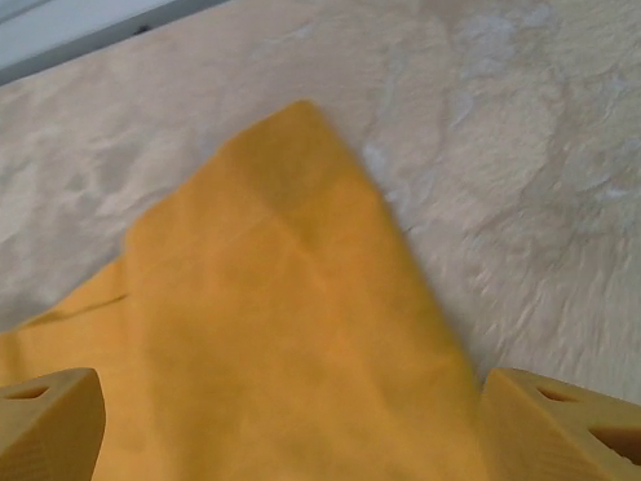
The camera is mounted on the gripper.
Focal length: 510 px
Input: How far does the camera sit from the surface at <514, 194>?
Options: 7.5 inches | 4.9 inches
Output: 4.9 inches
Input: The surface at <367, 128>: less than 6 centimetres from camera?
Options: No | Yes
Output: No
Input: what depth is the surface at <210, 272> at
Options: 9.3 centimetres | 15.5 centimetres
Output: 15.5 centimetres
